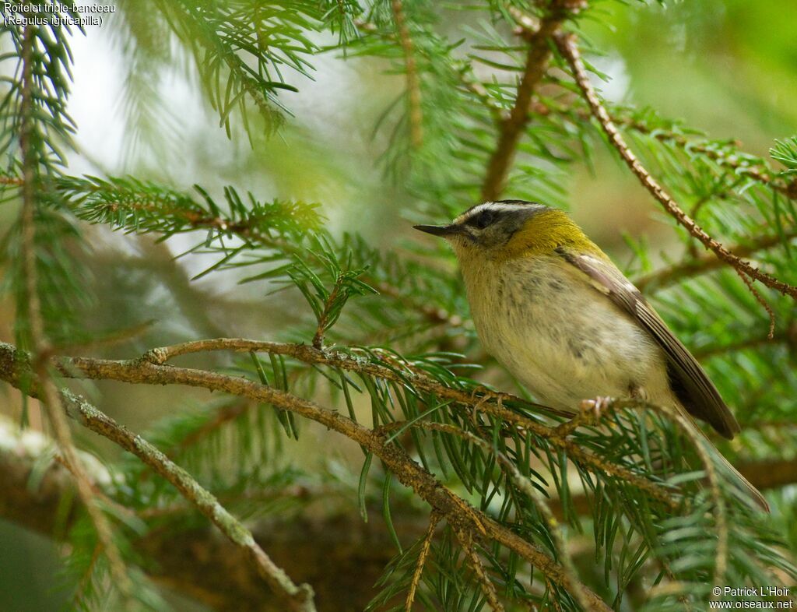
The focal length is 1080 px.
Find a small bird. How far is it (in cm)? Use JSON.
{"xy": [572, 317], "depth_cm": 19.6}
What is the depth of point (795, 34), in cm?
23.5
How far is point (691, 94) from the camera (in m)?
0.28
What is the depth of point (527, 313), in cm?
19.7
